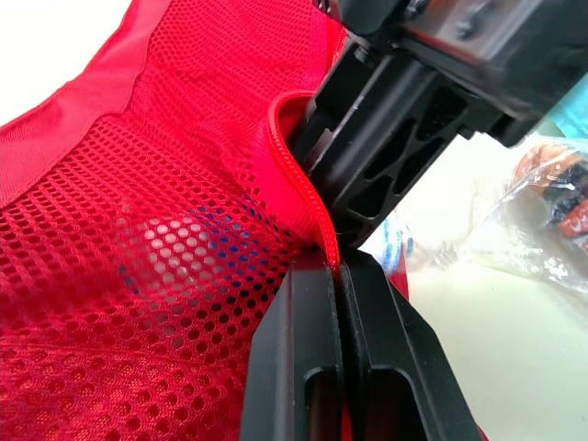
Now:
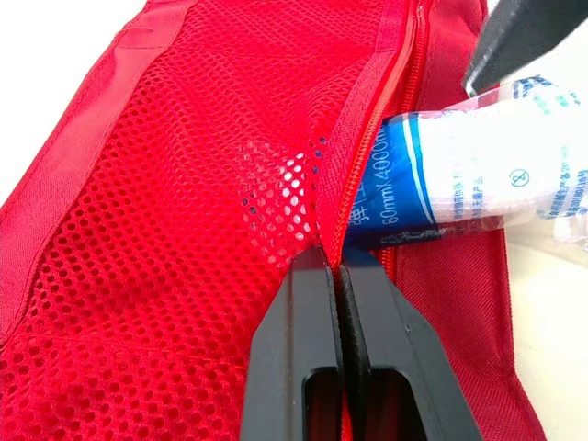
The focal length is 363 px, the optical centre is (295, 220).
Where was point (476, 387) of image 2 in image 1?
hidden
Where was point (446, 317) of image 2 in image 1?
hidden
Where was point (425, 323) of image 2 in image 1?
on the gripper
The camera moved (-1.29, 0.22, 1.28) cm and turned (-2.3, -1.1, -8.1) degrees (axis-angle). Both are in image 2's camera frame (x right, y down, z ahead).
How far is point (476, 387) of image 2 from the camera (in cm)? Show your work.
Match in image 1: hidden, so can't triangulate
Depth ≈ 9.8 cm
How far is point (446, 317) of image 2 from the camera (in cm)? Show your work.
Match in image 1: hidden, so can't triangulate
Depth ≈ 10.7 cm
